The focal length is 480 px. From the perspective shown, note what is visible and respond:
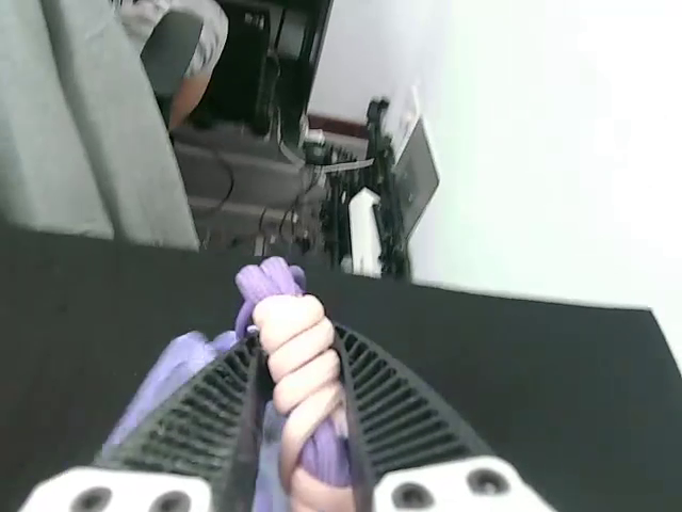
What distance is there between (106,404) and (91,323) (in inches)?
2.65

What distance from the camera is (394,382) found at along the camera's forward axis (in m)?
0.10

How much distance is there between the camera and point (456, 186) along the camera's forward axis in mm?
1074

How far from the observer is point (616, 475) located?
0.39 meters

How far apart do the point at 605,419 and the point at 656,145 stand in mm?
348

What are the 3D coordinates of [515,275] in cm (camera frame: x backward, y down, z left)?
(-81.1, 4.1, -30.3)

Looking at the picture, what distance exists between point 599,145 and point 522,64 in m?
0.29

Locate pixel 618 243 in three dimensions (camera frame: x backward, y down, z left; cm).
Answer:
(-61.2, -1.0, -35.8)

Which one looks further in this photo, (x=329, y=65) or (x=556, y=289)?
(x=329, y=65)

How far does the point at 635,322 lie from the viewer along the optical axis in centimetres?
49.5

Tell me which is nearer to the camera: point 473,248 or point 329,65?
point 473,248

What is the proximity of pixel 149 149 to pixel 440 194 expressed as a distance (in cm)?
75.1

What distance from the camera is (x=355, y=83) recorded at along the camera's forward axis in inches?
69.22

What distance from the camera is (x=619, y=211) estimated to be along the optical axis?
617 mm

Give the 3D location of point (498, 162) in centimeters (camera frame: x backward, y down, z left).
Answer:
(-91.7, -16.8, -31.0)

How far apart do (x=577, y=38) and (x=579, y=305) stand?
47.3cm

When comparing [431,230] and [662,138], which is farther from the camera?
[431,230]

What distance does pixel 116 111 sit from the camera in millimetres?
504

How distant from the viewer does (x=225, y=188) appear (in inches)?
59.31

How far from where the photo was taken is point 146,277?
407 mm

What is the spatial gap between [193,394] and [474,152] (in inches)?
39.30

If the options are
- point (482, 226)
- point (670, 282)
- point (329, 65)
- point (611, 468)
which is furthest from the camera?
point (329, 65)

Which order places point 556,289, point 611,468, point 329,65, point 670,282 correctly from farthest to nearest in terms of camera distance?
point 329,65
point 556,289
point 670,282
point 611,468
